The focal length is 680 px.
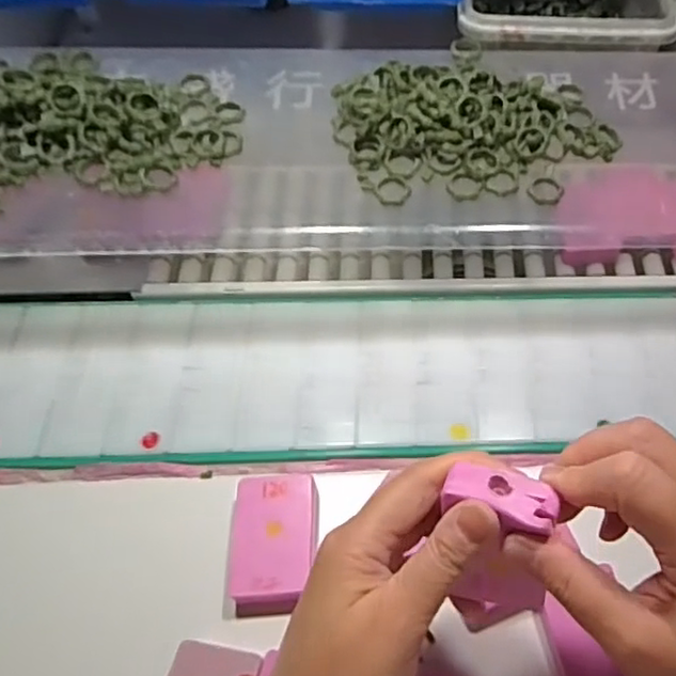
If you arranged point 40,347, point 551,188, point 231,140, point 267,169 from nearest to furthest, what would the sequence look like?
1. point 551,188
2. point 231,140
3. point 40,347
4. point 267,169

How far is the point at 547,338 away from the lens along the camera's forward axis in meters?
0.454

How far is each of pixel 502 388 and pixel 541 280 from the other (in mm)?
104

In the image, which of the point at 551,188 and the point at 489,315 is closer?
the point at 551,188

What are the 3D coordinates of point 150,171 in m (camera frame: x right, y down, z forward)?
(-0.105, -0.098, 0.439)

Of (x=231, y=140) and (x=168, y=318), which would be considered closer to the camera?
(x=231, y=140)

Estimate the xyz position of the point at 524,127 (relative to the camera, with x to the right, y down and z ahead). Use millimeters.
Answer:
(118, -131, 414)

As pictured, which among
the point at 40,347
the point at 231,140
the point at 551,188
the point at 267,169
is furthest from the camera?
the point at 267,169

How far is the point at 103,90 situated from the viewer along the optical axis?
0.464 m

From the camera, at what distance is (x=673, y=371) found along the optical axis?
0.430m

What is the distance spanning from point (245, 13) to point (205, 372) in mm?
397

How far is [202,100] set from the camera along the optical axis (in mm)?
473

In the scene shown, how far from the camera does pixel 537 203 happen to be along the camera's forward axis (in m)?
0.399

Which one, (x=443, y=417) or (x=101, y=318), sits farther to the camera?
(x=101, y=318)

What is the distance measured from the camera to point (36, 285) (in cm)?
56.1

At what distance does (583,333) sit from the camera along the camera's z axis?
0.454 meters

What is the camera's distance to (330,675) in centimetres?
24.2

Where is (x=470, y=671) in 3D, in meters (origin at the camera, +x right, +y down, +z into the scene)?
(0.072, 0.179, 0.354)

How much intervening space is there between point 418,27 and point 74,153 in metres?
0.386

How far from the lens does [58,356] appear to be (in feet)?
1.610

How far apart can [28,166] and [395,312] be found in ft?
0.771

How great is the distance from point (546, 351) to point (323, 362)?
0.151 meters

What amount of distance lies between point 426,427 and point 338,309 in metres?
0.112
